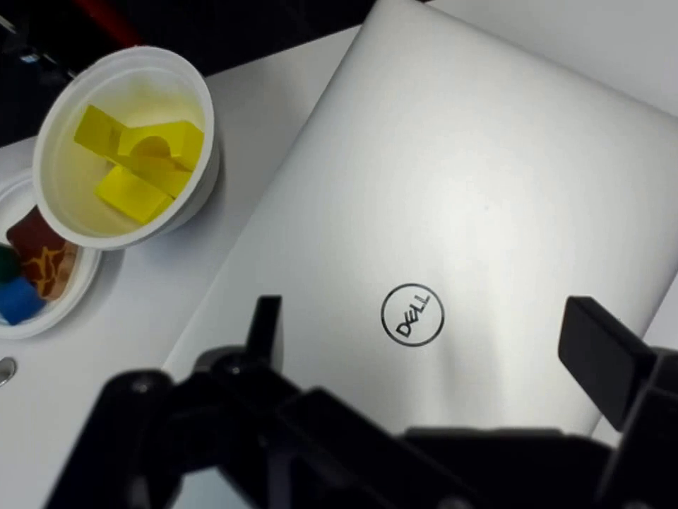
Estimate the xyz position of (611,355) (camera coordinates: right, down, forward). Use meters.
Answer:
(0.069, 0.026, 0.134)

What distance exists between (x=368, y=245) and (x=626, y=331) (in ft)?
0.57

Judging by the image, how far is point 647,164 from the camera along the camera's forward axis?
277mm

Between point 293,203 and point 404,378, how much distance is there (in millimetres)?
120

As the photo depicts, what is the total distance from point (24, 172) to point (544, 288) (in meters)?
0.42

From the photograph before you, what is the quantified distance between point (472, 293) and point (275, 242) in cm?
11.7

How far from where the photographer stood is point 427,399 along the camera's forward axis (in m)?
0.28

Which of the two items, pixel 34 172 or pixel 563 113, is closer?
pixel 563 113

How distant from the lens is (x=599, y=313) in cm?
14.4

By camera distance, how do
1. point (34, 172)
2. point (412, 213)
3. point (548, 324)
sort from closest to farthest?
point (548, 324) < point (412, 213) < point (34, 172)

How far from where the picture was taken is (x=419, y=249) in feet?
0.95

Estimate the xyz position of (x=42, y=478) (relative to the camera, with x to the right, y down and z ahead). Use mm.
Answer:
(-220, 166, 377)

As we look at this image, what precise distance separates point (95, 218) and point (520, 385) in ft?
1.02

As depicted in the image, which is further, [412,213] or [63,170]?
[63,170]

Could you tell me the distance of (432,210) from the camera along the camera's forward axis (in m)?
0.29

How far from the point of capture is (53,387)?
39.4 cm

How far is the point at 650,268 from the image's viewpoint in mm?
268

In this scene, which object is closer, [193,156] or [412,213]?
[412,213]

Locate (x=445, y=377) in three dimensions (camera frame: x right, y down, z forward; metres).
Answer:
(0.056, 0.065, 0.275)

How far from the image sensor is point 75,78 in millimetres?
387

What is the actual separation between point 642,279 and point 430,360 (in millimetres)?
114

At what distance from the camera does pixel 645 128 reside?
28.3 centimetres

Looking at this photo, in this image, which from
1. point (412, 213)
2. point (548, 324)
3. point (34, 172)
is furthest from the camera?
point (34, 172)
